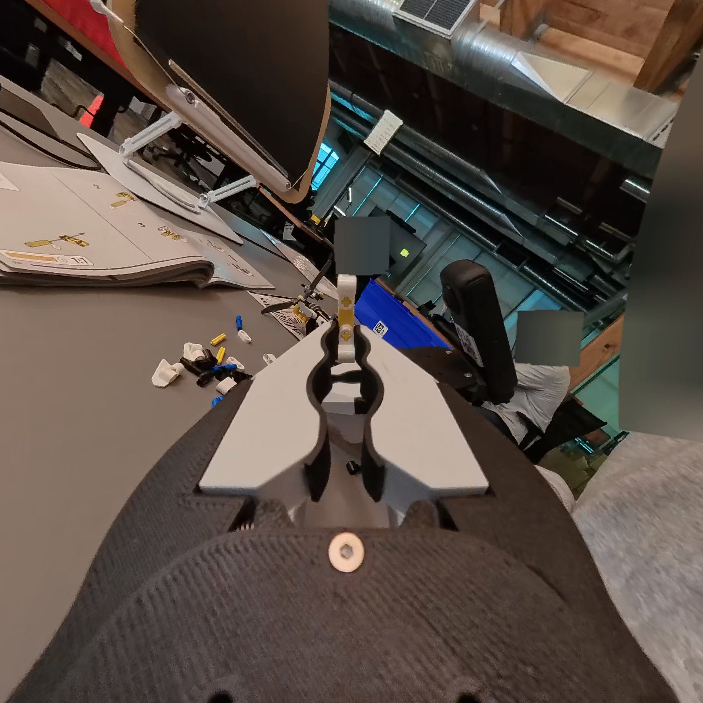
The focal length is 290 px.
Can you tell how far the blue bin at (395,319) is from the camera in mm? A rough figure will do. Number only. 698
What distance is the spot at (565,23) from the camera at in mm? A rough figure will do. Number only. 2599
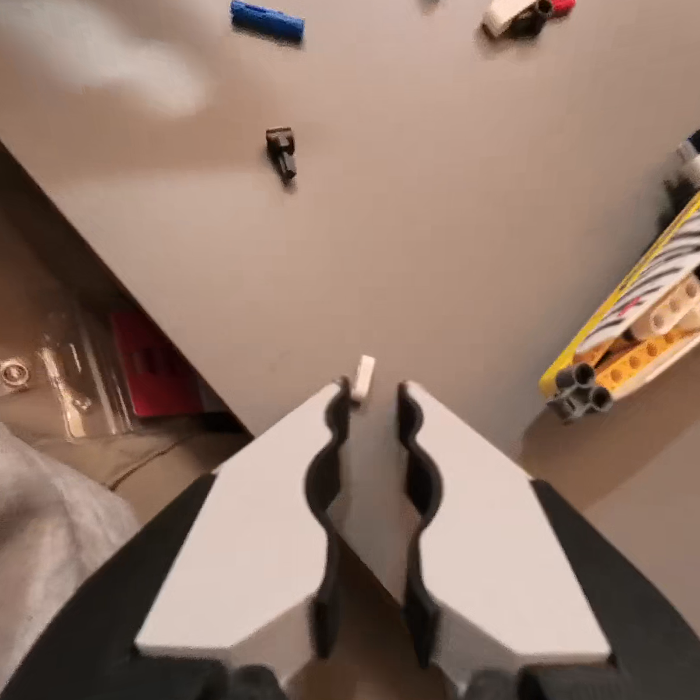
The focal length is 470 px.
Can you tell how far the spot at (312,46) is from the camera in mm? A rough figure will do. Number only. 183
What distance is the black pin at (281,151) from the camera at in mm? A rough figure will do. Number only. 166
